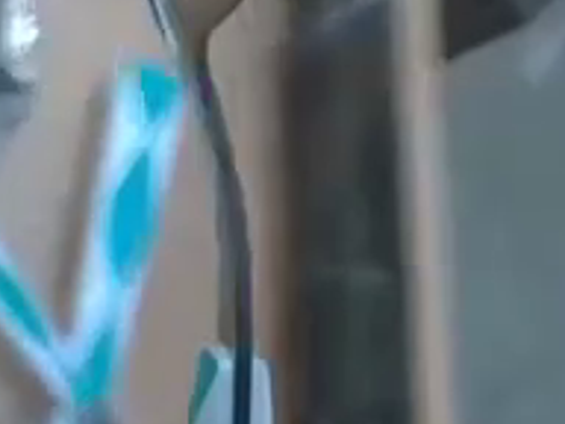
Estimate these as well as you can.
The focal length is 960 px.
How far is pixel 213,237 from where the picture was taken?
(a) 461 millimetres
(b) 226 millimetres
(b) 226 millimetres

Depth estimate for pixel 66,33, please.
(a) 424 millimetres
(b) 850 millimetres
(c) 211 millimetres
(c) 211 millimetres

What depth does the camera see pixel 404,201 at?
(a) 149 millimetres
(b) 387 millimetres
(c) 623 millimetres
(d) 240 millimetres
(d) 240 millimetres

